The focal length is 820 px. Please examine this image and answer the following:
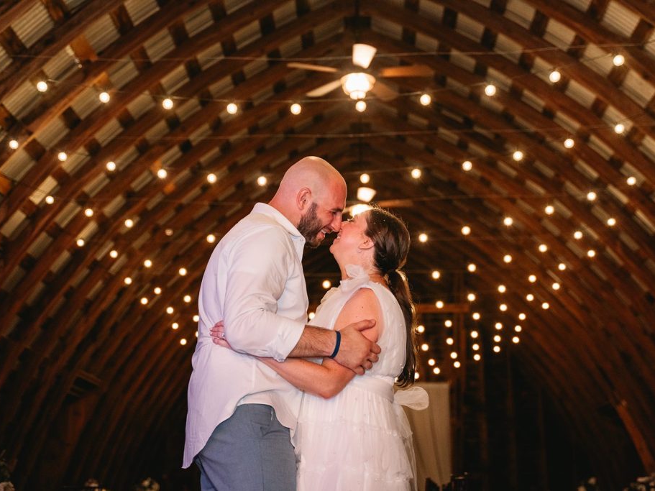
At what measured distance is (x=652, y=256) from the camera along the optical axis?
39.2 ft

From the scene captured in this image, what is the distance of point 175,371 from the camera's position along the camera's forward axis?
19.0 metres

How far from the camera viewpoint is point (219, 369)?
97.0 inches

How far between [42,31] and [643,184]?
27.1ft

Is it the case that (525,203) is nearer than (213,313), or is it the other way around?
(213,313)

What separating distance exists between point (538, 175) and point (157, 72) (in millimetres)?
6451

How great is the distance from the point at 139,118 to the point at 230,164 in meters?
3.13

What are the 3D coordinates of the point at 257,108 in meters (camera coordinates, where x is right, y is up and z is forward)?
(-1.07, 2.08, 12.46)

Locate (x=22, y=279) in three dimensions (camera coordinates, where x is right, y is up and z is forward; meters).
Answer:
(-4.52, -0.50, 12.11)

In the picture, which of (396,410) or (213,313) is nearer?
(213,313)

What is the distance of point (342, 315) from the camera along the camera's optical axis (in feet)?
9.84

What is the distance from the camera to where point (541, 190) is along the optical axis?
14.3 m

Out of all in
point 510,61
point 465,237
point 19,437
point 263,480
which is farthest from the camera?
point 465,237

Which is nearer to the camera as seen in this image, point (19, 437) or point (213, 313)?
point (213, 313)

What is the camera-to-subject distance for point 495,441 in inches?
803

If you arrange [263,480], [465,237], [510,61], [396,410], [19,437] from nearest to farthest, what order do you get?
[263,480]
[396,410]
[510,61]
[19,437]
[465,237]

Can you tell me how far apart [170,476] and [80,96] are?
12629 mm

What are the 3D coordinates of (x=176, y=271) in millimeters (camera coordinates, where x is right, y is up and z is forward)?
(-2904, -498, 15710)

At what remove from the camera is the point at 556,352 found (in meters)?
17.9

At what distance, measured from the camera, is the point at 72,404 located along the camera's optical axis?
16174mm

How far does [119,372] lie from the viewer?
16.6 metres

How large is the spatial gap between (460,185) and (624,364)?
438 centimetres

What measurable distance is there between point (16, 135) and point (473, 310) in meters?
14.3
